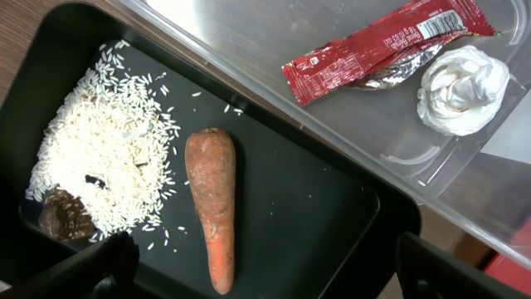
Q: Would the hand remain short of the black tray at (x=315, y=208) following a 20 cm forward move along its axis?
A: no
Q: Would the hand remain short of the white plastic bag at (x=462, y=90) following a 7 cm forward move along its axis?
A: yes
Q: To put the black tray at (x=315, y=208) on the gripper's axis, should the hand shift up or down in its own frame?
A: down
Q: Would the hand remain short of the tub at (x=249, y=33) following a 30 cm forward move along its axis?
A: no
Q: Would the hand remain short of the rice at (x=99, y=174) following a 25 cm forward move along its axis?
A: no
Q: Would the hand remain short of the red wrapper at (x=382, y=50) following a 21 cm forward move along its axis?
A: no
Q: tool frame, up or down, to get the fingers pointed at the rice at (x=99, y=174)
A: down
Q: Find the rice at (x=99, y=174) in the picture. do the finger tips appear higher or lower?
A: lower
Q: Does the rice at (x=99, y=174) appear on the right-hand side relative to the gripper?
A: no
